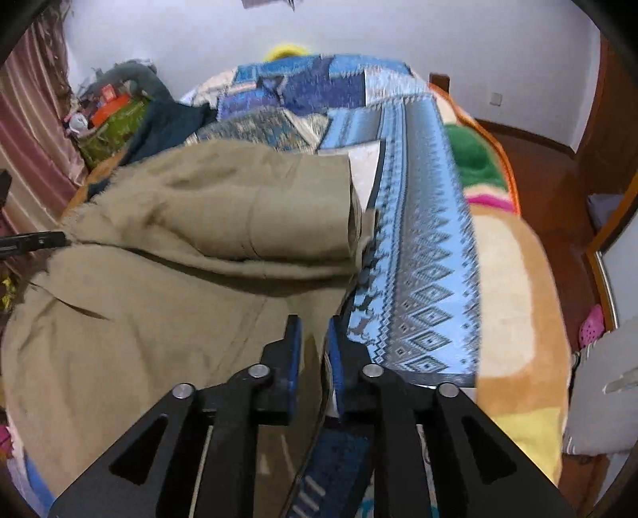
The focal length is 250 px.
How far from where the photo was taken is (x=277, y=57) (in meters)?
0.99

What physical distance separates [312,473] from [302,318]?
3.68 inches

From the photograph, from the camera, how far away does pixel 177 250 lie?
173 millimetres

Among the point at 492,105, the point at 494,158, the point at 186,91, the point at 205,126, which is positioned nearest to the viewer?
the point at 494,158

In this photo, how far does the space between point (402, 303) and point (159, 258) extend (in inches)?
7.28

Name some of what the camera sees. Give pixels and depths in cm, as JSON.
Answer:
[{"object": "blue patterned bedspread", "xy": [422, 246], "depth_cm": 15.7}, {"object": "pants", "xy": [190, 246], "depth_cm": 17.3}, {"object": "plush blanket", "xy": [513, 302], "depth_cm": 11.3}]

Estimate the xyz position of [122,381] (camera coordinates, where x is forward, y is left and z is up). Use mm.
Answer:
(114, 126, -78)

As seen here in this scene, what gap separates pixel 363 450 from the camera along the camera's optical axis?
9.4 cm

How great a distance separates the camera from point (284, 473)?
9.2 cm

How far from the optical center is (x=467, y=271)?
0.13m

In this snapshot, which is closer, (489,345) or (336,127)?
(489,345)

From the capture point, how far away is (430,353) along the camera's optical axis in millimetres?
117

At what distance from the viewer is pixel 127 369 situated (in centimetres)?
12.0

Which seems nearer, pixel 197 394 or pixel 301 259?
pixel 197 394

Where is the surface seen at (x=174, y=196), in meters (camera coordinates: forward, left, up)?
(0.179, 0.116, 0.057)

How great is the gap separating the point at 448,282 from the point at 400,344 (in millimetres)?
48

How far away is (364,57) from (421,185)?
1.704ft

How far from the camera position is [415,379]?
112mm
